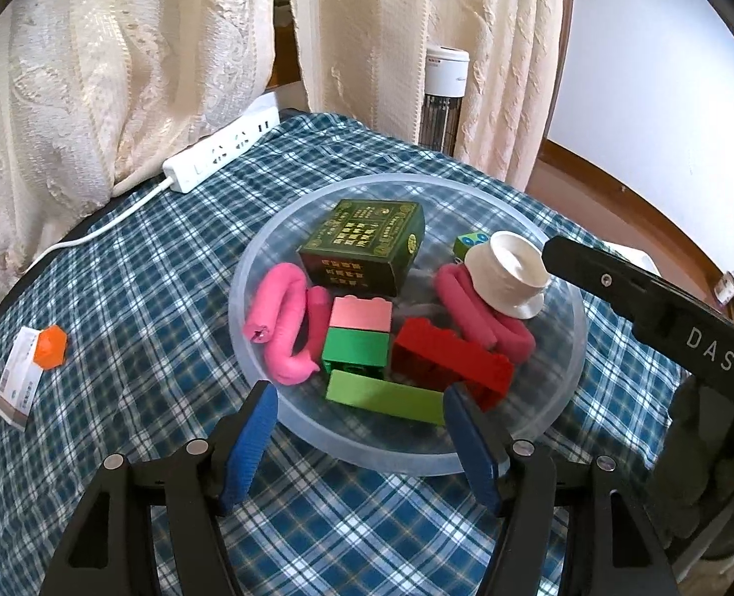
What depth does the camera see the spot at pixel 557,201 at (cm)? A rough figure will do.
160 cm
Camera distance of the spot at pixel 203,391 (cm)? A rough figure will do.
17 cm
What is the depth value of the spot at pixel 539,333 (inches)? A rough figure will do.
7 in
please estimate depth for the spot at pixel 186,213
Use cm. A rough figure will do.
28 cm
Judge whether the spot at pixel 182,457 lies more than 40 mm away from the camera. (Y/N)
Y
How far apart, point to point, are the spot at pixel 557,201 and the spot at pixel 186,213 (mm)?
1986 mm
